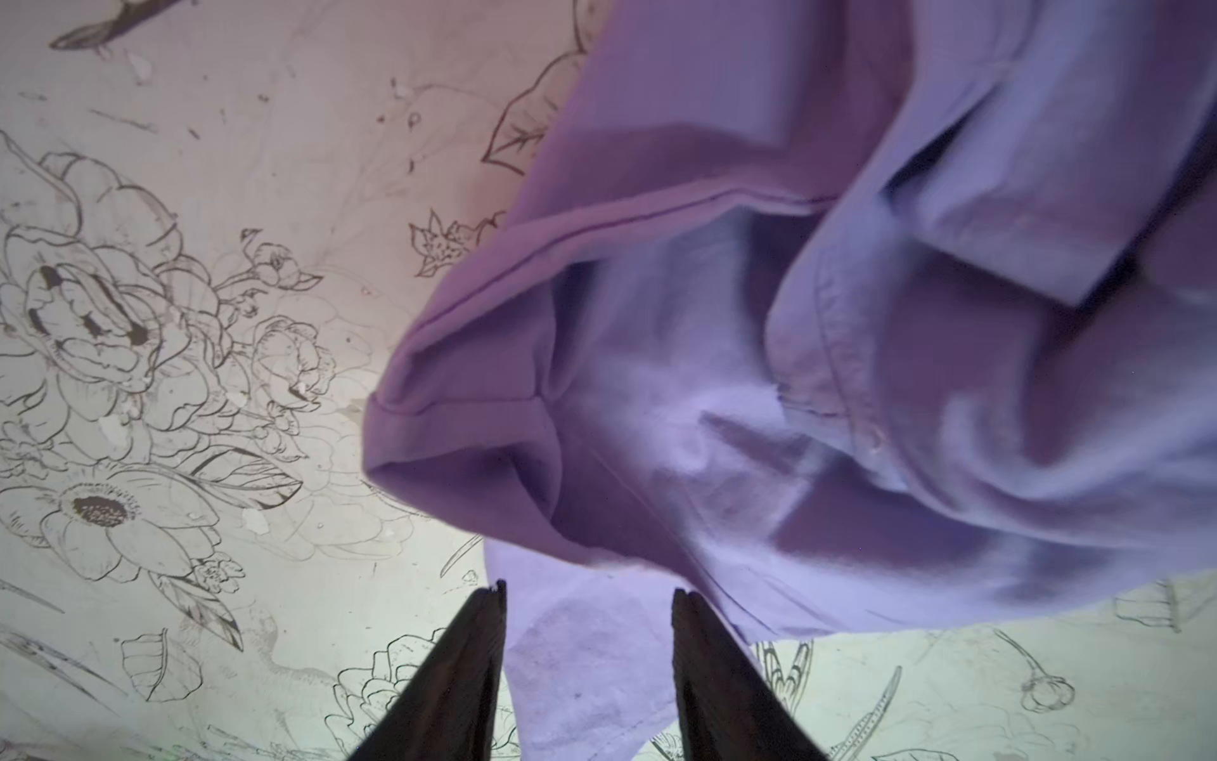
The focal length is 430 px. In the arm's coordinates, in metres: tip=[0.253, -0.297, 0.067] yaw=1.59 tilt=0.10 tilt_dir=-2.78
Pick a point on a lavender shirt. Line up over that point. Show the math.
Lavender shirt: at (813, 366)
Going straight down, the gripper lands at: (594, 483)
Gap right in the picture ≈ 0.057 m
Gap up in the picture ≈ 0.043 m
Picture right, in the arm's axes = (cos(yaw), sin(yaw)) = (cos(1.59), sin(1.59)) = (-0.019, 1.000)
Picture up, in the arm's axes = (-sin(yaw), cos(yaw)) = (-1.000, -0.019)
Move = gap right × picture right + gap up × picture up = 0.057 × (-0.019, 1.000) + 0.043 × (-1.000, -0.019) = (-0.044, 0.056) m
New position = tip + move = (0.253, -0.297) + (-0.044, 0.056) = (0.209, -0.241) m
Distance to move = √((-0.044)² + 0.056²) = 0.071 m
Lined up before the move (within 0.02 m)? 0.071 ≥ 0.02, so no
